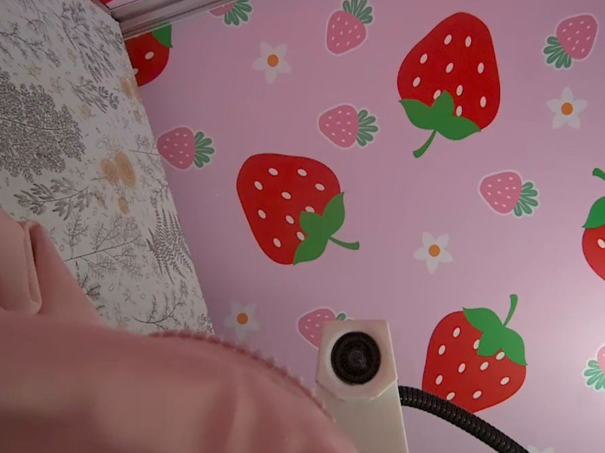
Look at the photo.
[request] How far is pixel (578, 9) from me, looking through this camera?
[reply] 67.4 centimetres
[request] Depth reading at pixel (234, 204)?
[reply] 76.6 centimetres
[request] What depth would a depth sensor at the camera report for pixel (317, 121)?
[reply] 74.2 centimetres
